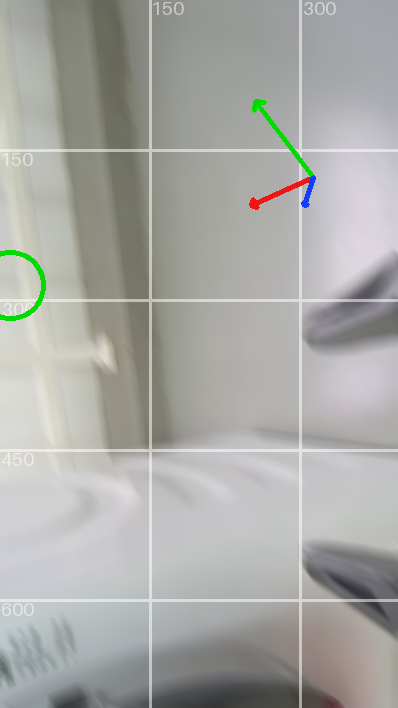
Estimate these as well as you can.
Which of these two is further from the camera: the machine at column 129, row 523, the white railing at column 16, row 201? The white railing.
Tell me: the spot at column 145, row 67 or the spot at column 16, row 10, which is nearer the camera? The spot at column 145, row 67.
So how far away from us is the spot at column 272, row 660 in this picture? Around 40.2 cm.
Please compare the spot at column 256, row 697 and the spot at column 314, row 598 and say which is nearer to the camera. The spot at column 256, row 697.
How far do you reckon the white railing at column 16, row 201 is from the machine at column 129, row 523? Around 105.3 cm.
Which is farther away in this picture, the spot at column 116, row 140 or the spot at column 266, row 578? The spot at column 116, row 140.
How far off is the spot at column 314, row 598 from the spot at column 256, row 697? Around 11.4 cm.
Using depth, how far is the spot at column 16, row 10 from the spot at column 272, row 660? Around 157.1 cm.
